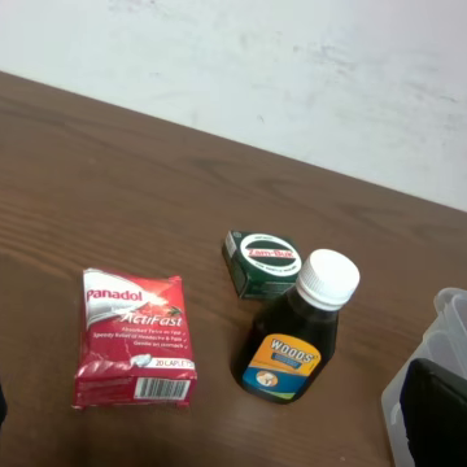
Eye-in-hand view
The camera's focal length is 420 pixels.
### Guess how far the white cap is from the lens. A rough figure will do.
9 inches

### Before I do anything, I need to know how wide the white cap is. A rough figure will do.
1 inch

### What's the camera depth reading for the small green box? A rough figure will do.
14 inches

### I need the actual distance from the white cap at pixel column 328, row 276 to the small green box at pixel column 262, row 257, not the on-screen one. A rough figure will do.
5 inches

